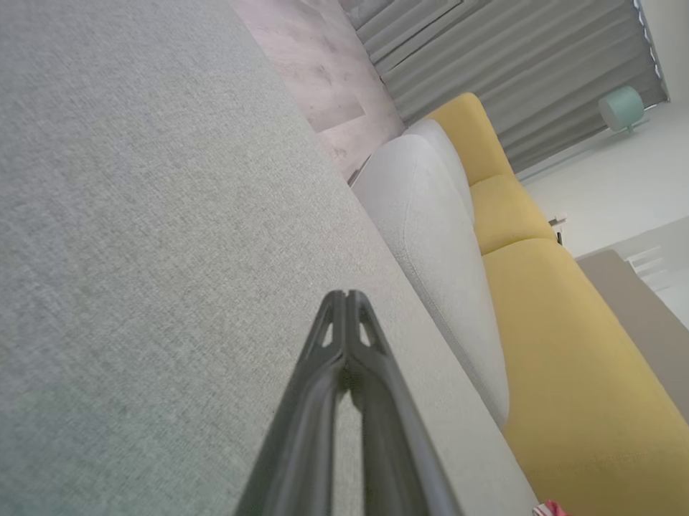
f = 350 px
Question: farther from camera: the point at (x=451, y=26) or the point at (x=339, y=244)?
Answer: the point at (x=451, y=26)

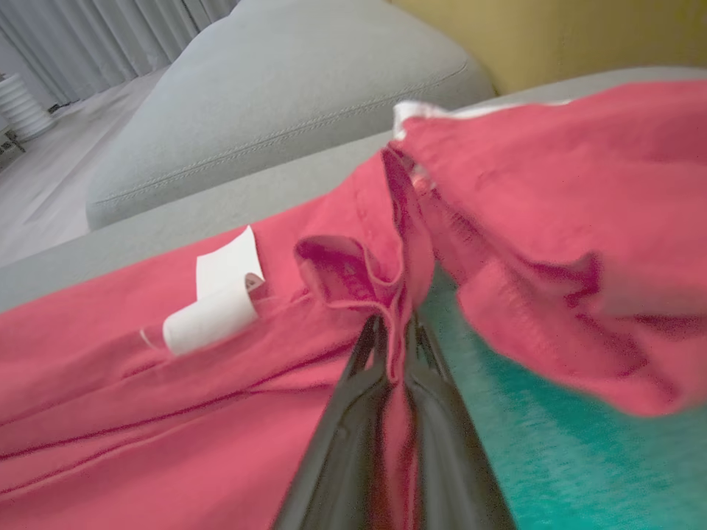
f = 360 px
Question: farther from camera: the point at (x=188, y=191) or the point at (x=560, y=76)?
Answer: the point at (x=188, y=191)

